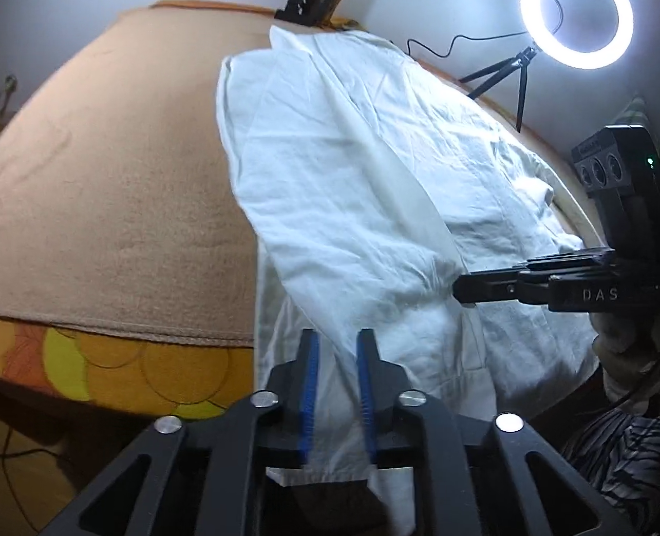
Euclidean distance the surface at (96, 229) to the surface at (352, 6) - 602 mm
less depth (the surface at (168, 18) vs the surface at (162, 442)) - the surface at (162, 442)
the surface at (96, 229) observed depth - 150 mm
closer: the surface at (304, 255) or the surface at (376, 193) - the surface at (304, 255)
